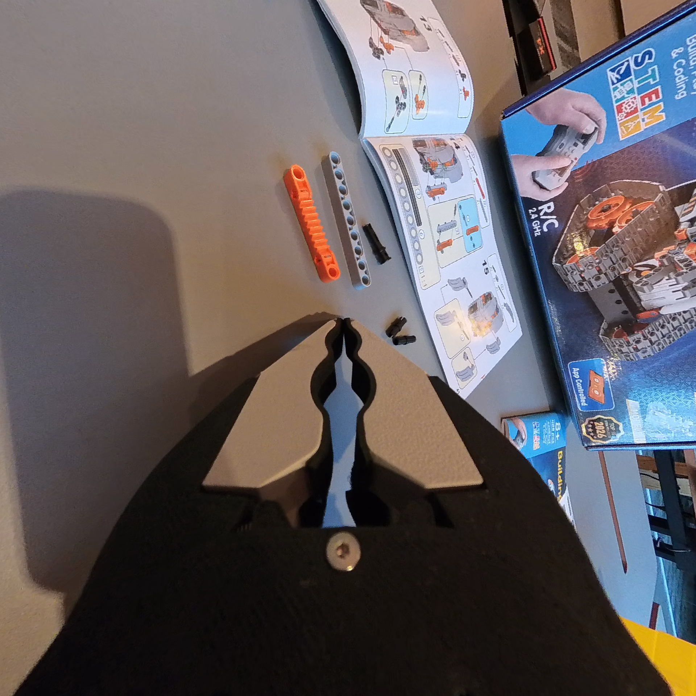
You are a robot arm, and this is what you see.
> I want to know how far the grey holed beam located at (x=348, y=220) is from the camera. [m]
0.160 metres or so.
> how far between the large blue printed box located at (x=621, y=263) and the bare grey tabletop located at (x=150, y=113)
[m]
Estimated: 0.319 metres.
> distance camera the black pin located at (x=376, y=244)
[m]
0.170 metres or so.
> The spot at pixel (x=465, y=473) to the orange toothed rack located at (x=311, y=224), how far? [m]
They're about 0.125 metres apart.
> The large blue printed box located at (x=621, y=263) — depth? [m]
Maybe 0.234 metres.
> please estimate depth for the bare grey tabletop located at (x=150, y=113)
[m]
0.111 metres.
